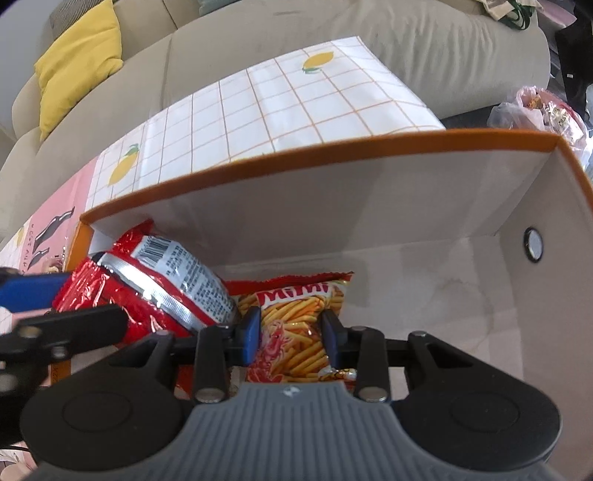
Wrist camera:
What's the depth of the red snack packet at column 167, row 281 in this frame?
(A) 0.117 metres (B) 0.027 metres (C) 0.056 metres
A
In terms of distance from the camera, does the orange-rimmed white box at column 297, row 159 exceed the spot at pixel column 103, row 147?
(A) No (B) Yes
A
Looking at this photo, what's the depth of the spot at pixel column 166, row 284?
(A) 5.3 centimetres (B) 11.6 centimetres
B
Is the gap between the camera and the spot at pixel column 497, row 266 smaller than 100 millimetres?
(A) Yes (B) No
B
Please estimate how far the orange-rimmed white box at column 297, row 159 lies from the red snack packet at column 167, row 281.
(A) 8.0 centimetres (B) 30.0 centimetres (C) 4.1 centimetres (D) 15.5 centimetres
A
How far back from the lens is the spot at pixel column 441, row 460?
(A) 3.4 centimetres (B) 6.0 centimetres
A
